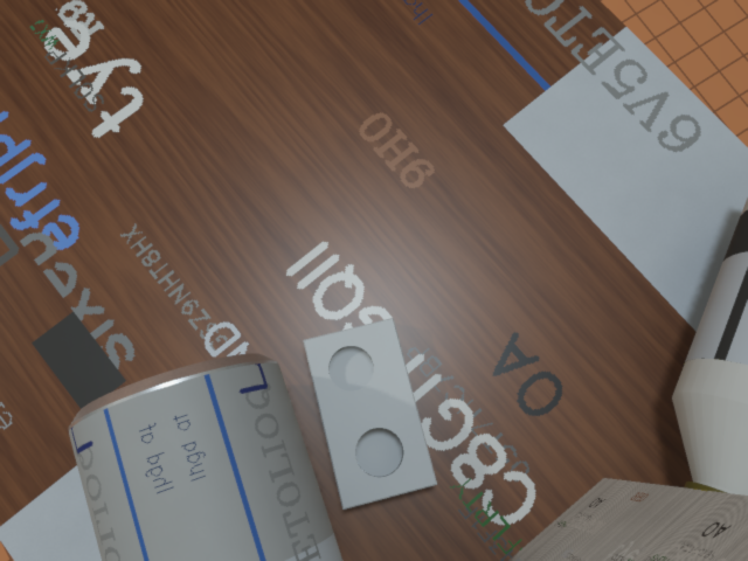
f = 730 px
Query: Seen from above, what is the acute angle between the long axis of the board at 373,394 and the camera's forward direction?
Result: roughly 19°
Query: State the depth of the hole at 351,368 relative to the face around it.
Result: roughly 0.5 centimetres
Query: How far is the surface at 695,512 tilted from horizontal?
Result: roughly 90°
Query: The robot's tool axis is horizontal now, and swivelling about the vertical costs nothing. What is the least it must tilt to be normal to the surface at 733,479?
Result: roughly 49°
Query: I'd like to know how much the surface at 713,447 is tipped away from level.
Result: roughly 61°
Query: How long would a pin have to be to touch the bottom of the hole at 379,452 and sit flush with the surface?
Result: roughly 0.9 centimetres
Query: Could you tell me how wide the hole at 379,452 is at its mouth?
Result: roughly 1.9 centimetres
